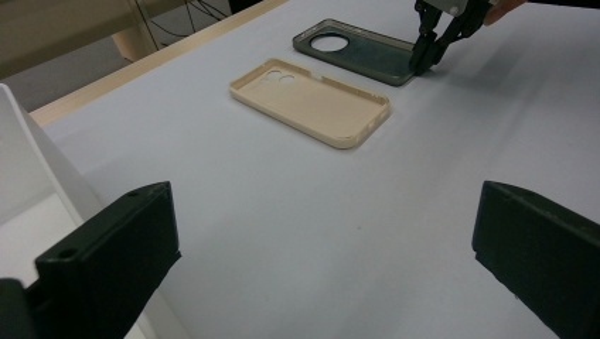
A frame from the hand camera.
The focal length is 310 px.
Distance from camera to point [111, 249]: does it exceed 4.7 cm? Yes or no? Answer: Yes.
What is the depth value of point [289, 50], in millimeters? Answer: 412 mm.
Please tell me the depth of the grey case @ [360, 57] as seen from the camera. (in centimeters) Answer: 37.5 cm.
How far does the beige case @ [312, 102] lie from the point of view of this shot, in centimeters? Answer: 32.6 cm.
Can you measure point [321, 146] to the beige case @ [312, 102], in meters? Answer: 0.067 m.
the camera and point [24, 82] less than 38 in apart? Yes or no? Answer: No.
